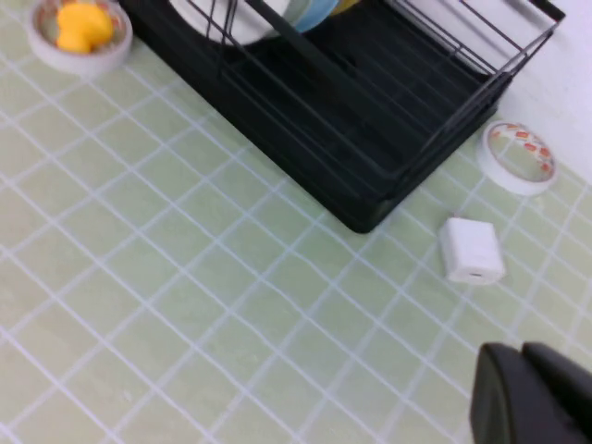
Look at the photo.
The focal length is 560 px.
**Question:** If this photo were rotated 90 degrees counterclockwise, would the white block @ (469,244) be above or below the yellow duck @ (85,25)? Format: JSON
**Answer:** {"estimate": "above"}

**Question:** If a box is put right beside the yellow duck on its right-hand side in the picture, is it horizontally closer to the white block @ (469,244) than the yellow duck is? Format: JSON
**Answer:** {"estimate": "yes"}

